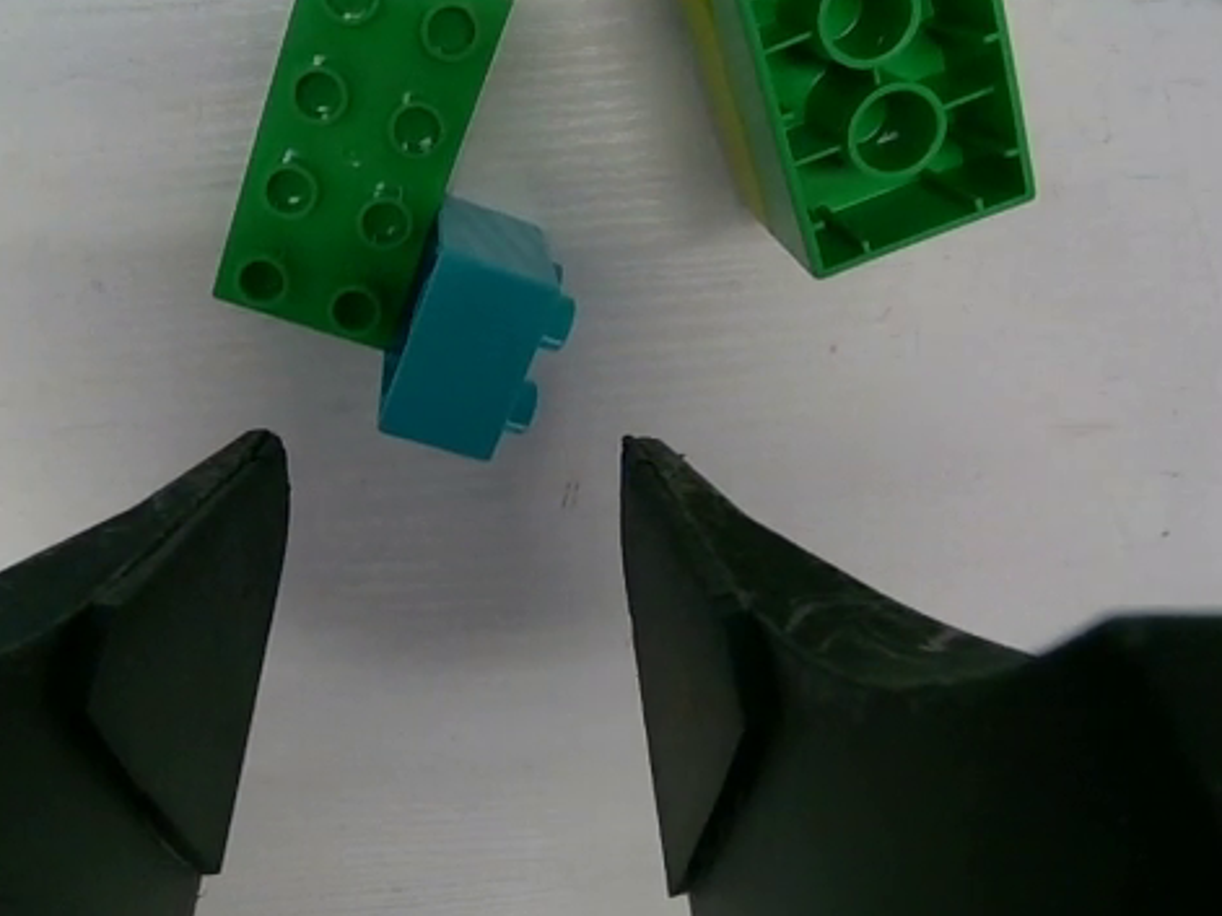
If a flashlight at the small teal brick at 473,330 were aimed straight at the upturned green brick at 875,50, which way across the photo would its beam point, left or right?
right
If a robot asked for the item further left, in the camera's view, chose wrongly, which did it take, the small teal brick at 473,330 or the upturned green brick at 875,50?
the upturned green brick
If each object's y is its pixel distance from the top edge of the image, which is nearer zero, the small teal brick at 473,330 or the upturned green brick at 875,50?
the upturned green brick
